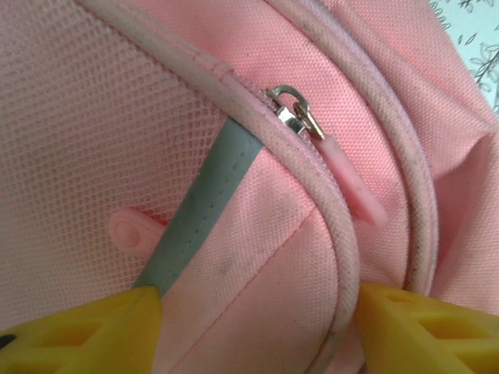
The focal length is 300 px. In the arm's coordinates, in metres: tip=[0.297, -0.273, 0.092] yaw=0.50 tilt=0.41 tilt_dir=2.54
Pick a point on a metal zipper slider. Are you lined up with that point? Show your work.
Metal zipper slider: at (295, 113)
Where the gripper would land: (257, 298)
Error right in the picture ≈ 0.012 m
Error up in the picture ≈ 0.054 m
Picture right, in the arm's axes = (cos(yaw), sin(yaw)) = (cos(0.50), sin(0.50)) = (0.878, 0.479)
Picture up, in the arm's axes = (-sin(yaw), cos(yaw)) = (-0.479, 0.878)
Move = error right · picture right + error up · picture up = 0.012 · (0.878, 0.479) + 0.054 · (-0.479, 0.878) = (-0.015, 0.053) m
Target = tip + move = (0.297, -0.273) + (-0.015, 0.053) = (0.282, -0.220) m
Distance to move = √((-0.015)² + 0.053²) = 0.055 m
Lined up (within 0.02 m)? 0.055 ≥ 0.02, so no
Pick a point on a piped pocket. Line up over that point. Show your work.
Piped pocket: at (265, 265)
Where the gripper would land: (257, 298)
Error right in the picture ≈ 0.005 m
Error up in the picture ≈ 0.015 m
Picture right, in the arm's axes = (cos(yaw), sin(yaw)) = (cos(0.50), sin(0.50)) = (0.878, 0.479)
Picture up, in the arm's axes = (-sin(yaw), cos(yaw)) = (-0.479, 0.878)
Move = error right · picture right + error up · picture up = 0.005 · (0.878, 0.479) + 0.015 · (-0.479, 0.878) = (-0.003, 0.016) m
Target = tip + move = (0.297, -0.273) + (-0.003, 0.016) = (0.294, -0.257) m
Distance to move = √((-0.003)² + 0.016²) = 0.016 m
Lined up before moving (within 0.02 m)? 0.016 < 0.02, so yes
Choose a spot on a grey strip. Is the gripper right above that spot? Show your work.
Grey strip: at (207, 206)
Where the gripper would land: (257, 298)
Error right in the picture ≈ -0.009 m
Error up in the picture ≈ 0.031 m
Picture right, in the arm's axes = (cos(yaw), sin(yaw)) = (cos(0.50), sin(0.50)) = (0.878, 0.479)
Picture up, in the arm's axes = (-sin(yaw), cos(yaw)) = (-0.479, 0.878)
Move = error right · picture right + error up · picture up = -0.009 · (0.878, 0.479) + 0.031 · (-0.479, 0.878) = (-0.023, 0.023) m
Target = tip + move = (0.297, -0.273) + (-0.023, 0.023) = (0.274, -0.250) m
Distance to move = √((-0.023)² + 0.023²) = 0.033 m
Lined up (within 0.02 m)? 0.033 ≥ 0.02, so no
